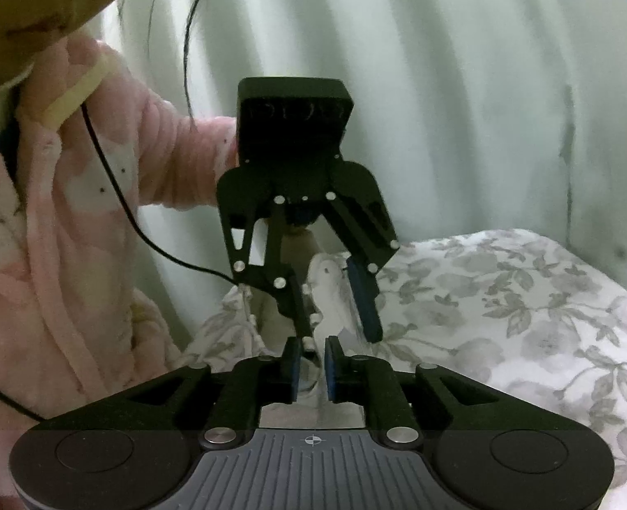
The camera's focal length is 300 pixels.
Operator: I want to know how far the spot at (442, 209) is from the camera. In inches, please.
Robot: 20.7
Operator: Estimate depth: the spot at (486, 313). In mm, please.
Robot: 279
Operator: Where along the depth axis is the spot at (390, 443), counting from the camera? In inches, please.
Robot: 2.0
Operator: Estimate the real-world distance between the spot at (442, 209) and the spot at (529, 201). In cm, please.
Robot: 16.5
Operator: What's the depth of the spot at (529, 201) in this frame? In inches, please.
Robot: 16.7
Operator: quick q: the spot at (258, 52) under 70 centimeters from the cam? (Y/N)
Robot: Y
